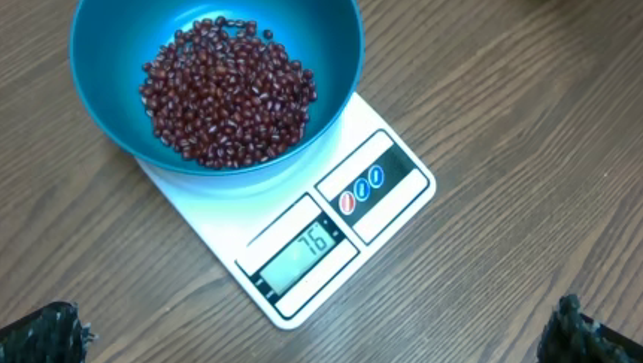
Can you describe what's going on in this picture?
A blue bowl holding small dark red beans sits on a white digital kitchen scale, which rests on a brown wood-grain surface. The scale has a small screen and a few round buttons. Two dark gripper tips poke into view at the bottom corners.

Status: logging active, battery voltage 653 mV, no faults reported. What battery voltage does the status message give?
653 mV

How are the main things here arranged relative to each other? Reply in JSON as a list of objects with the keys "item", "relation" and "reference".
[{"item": "beans", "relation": "in", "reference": "bowl"}, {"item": "bowl", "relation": "on", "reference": "scale"}, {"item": "scale", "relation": "on", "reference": "wooden surface"}]

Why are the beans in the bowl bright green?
They aren't green; they're dark red.

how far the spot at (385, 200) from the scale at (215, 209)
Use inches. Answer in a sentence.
distance from the spot at (385, 200) to the scale at (215, 209) is roughly 4.6 inches

